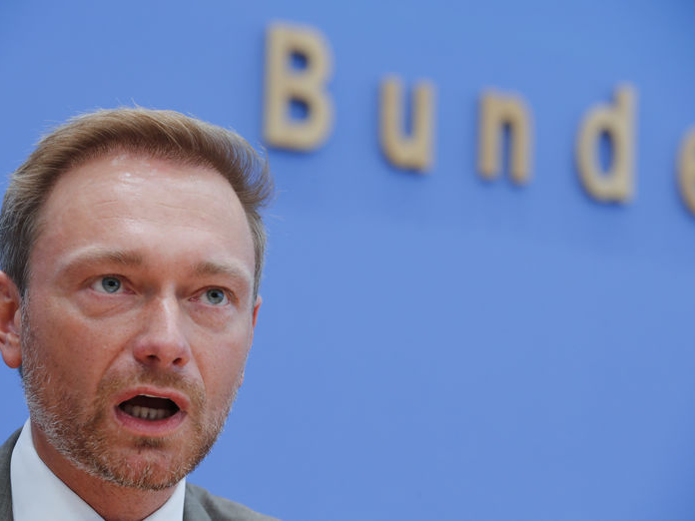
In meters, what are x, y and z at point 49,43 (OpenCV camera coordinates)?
(-0.66, -0.48, 1.88)

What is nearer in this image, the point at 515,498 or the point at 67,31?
the point at 67,31

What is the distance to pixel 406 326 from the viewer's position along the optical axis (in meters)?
2.29

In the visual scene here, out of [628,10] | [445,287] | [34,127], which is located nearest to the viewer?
[34,127]

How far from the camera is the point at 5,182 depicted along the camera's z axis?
1787 millimetres

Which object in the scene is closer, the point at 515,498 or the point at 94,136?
the point at 94,136

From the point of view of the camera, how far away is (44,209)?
1036 mm

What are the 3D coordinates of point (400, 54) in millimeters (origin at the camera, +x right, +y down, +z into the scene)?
(148, -570, 2347)

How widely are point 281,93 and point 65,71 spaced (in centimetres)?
52

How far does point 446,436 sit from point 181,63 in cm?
120

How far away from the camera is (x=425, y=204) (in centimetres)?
233

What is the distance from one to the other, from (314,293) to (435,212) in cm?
44

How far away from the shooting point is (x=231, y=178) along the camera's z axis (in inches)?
45.4

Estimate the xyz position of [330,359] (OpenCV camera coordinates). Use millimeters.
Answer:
(-45, 254, 2170)

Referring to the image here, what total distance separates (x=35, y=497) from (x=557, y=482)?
5.91ft

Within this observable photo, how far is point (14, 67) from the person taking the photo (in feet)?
6.02

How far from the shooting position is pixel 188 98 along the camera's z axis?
202 centimetres

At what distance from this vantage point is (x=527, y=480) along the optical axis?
2.43 m

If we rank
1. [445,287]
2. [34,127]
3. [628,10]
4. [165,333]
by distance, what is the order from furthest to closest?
[628,10], [445,287], [34,127], [165,333]

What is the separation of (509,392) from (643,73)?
117cm

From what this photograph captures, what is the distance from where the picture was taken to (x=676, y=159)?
2795mm

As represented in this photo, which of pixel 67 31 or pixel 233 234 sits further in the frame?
pixel 67 31

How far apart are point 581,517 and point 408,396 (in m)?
0.69
